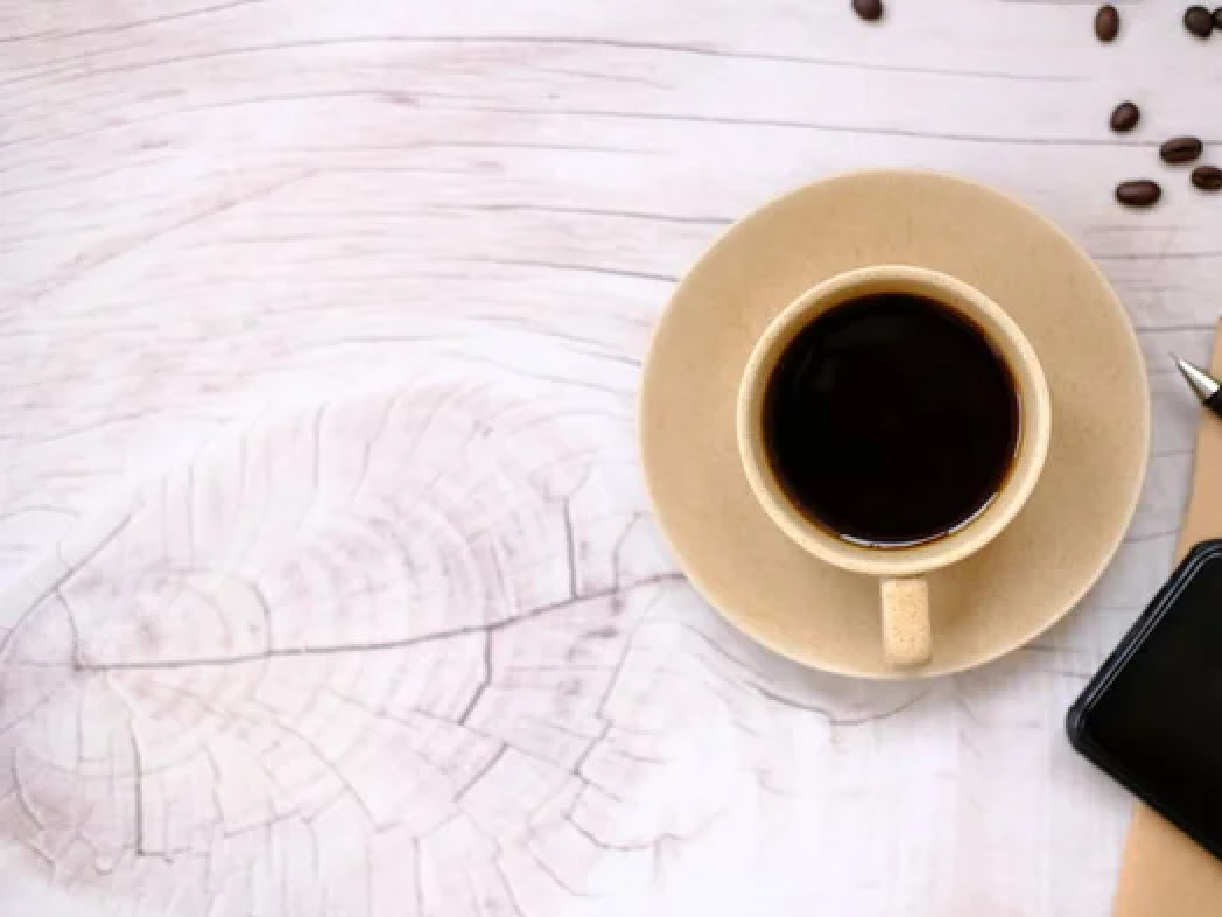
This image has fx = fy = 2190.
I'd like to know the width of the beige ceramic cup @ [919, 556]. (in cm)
8.5
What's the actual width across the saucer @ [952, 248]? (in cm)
14.7
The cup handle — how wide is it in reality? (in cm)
1.3
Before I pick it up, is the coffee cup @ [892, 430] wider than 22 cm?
No.
